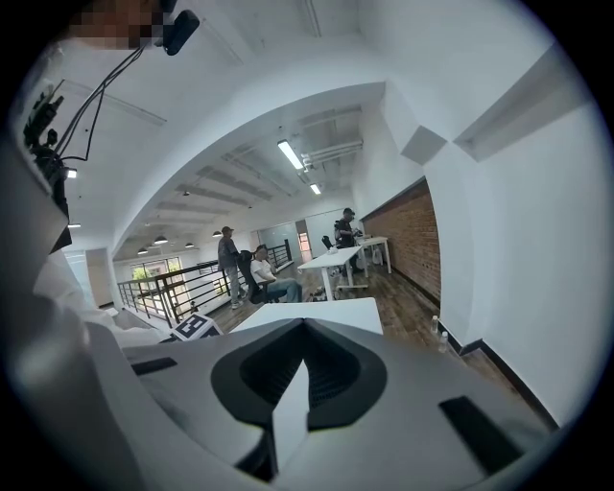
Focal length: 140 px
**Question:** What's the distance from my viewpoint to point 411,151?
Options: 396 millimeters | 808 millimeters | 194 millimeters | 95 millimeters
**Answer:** 808 millimeters

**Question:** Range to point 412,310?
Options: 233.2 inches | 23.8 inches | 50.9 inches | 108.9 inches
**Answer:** 50.9 inches

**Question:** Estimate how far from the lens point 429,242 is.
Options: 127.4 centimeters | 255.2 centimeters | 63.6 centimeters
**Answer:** 127.4 centimeters

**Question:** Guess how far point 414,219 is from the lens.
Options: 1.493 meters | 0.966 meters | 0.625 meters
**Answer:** 1.493 meters

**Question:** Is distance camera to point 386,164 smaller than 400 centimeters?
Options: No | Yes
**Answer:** Yes

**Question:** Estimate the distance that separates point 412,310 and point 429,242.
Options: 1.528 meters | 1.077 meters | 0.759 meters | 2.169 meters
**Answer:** 0.759 meters

